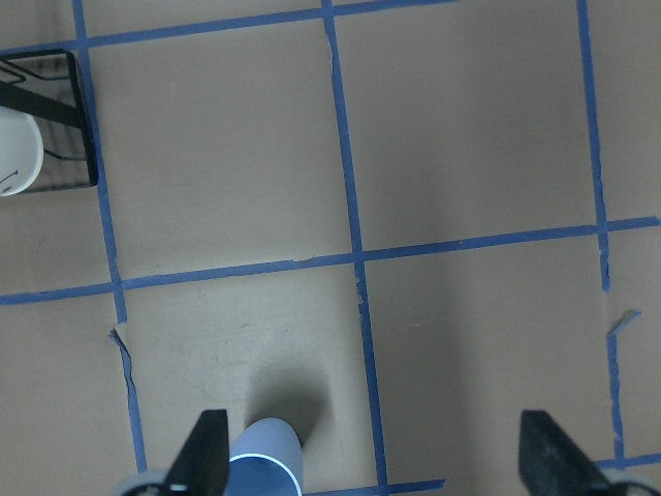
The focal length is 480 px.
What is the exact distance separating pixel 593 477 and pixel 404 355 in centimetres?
36.8

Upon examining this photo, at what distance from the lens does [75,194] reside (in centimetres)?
46.3

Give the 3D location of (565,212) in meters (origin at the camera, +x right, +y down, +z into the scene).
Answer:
(0.226, -0.037, 0.465)

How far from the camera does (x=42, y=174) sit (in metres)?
0.461

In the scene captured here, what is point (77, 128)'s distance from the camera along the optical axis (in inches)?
17.88

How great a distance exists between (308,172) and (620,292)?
328mm

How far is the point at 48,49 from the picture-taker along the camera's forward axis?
17.78 inches

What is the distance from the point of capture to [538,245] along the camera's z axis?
0.467 m

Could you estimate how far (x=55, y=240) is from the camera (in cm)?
46.6

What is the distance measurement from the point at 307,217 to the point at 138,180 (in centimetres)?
16.6

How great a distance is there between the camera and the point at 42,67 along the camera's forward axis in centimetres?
44.9

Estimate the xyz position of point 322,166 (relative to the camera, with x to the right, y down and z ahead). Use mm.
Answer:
(-10, -80, 462)

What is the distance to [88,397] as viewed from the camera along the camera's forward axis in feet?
1.564

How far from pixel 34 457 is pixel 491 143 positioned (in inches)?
21.67

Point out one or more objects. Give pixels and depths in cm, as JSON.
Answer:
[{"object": "cup", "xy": [279, 440], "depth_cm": 42.6}]
